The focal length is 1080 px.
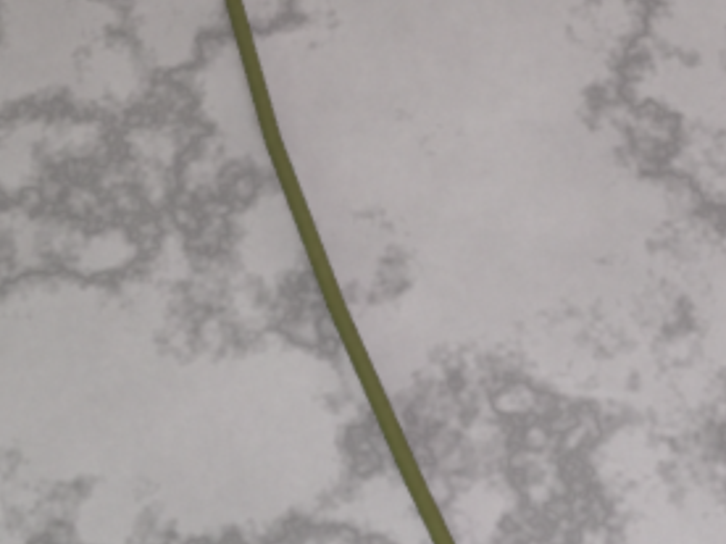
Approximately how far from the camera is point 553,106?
39.3cm

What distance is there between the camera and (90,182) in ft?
1.300

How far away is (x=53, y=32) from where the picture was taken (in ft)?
1.365

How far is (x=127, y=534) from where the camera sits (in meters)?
0.356
